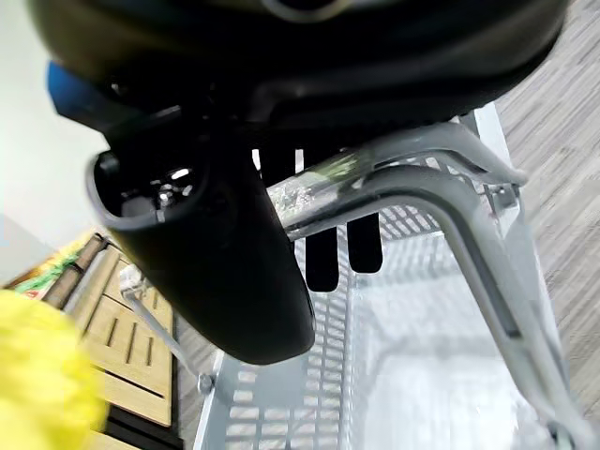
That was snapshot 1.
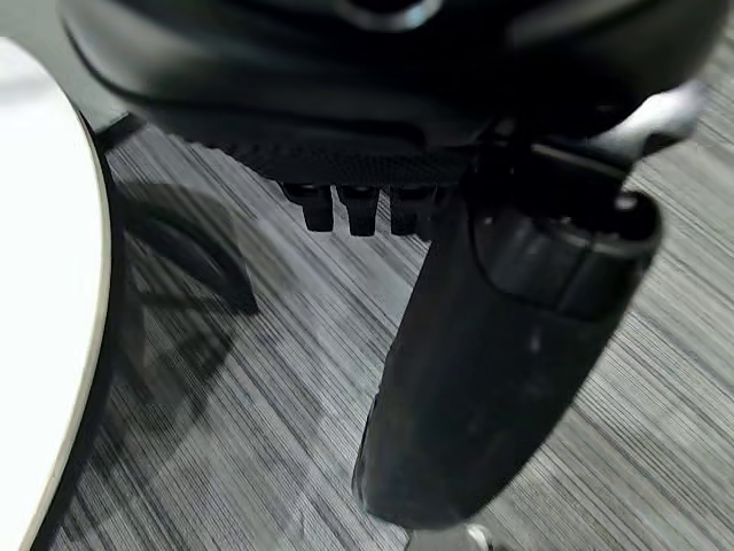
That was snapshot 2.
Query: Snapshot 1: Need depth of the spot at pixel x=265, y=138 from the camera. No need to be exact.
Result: 7cm or so.
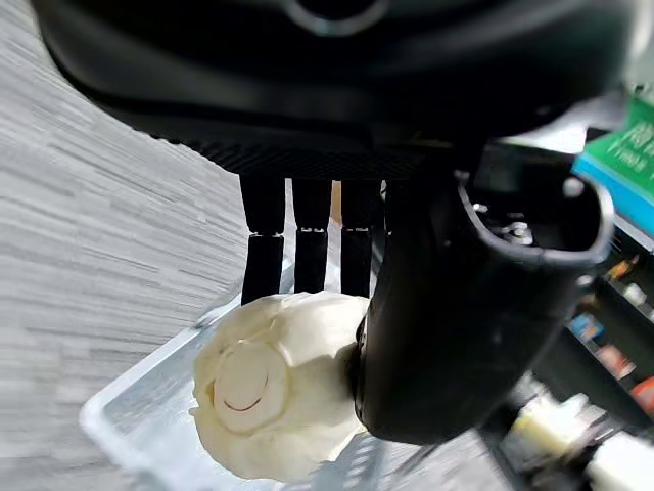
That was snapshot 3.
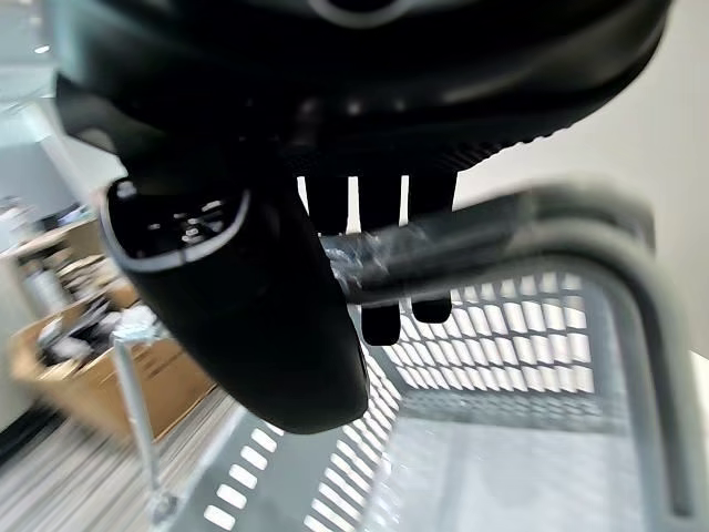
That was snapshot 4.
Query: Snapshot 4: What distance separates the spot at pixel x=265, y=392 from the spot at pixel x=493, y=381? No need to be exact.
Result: ~32cm
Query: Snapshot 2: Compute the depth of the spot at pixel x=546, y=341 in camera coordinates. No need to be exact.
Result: It's roughly 5cm from the lens.
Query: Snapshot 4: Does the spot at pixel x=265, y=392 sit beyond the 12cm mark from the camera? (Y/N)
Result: N.
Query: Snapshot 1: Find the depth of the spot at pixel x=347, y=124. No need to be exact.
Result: It's 6cm away.
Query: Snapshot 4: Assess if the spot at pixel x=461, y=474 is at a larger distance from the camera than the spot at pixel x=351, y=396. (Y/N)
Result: Y.
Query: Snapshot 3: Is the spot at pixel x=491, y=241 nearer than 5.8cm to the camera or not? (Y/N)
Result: Y.
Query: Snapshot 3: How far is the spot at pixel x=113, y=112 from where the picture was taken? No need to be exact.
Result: It's 5cm away.
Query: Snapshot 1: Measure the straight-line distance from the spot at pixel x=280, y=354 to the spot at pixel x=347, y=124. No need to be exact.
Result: They're about 6cm apart.
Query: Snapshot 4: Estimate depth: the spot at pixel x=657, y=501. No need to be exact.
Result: It's about 9cm away.
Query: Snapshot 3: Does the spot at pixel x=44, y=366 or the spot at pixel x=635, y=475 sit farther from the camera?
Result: Probably the spot at pixel x=44, y=366.
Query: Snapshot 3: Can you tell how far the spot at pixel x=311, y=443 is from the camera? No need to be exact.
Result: It's 10cm away.
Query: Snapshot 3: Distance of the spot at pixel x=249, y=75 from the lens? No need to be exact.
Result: About 5cm from the camera.
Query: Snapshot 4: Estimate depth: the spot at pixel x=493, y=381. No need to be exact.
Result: 33cm or so.
